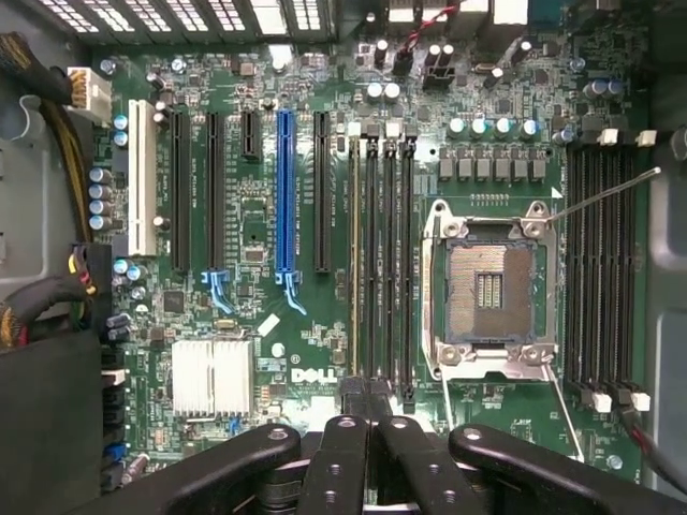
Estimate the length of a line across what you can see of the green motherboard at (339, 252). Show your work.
Actual size: about 25.4 cm
Edges: (128, 263), (565, 241)
Apparent size = sqrt((565 - 128)^2 + (263 - 241)^2) = 438 px
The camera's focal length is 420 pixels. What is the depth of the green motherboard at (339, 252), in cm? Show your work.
Distance from the camera = focal length * actual size / apparent size = 420 * 25.4 / 438 = 24.4 cm
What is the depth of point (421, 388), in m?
0.244
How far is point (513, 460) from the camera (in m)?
0.090
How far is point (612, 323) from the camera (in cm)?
23.8
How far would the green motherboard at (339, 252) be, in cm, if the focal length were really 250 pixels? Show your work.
Distance from the camera = focal length * actual size / apparent size = 250 * 25.4 / 438 = 14.5 cm
